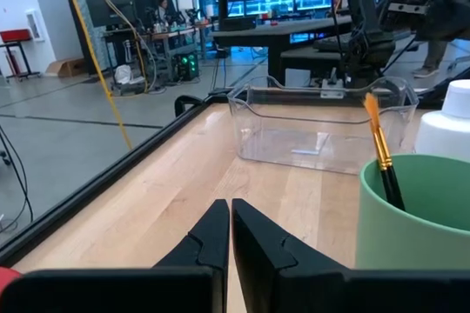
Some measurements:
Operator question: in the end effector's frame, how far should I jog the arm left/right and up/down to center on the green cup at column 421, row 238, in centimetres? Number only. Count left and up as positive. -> [-10.5, -3.3]
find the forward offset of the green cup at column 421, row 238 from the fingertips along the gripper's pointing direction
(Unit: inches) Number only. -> 1.0
